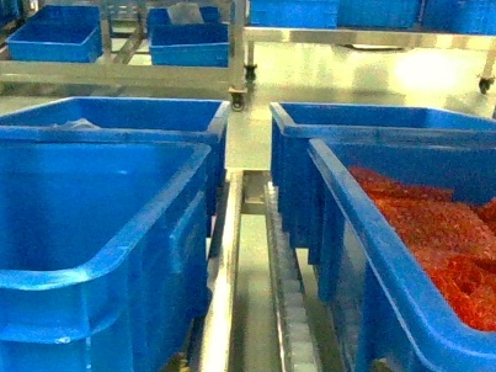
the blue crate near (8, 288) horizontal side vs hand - Left
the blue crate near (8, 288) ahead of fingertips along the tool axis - 3.4in
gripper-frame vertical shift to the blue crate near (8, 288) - 1.5in down
